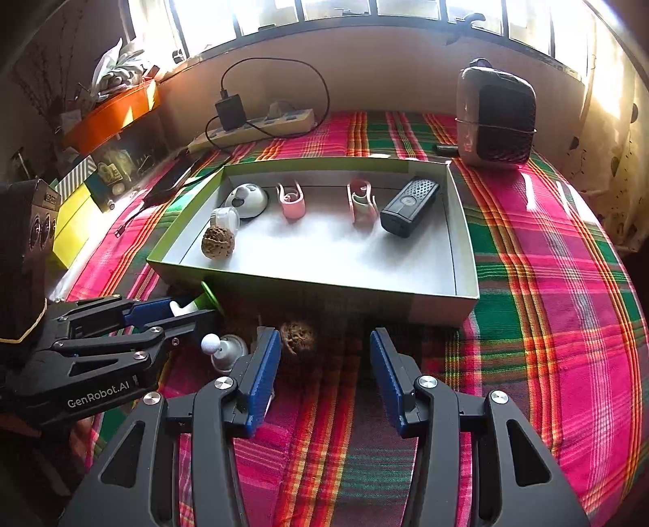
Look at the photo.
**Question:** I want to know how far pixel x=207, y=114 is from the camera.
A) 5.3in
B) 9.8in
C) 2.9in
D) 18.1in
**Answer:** D

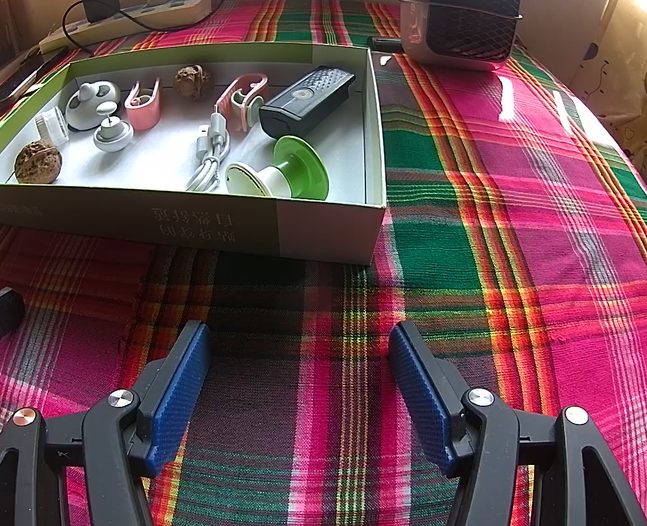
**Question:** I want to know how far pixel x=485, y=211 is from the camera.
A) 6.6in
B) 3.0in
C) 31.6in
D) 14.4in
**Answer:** A

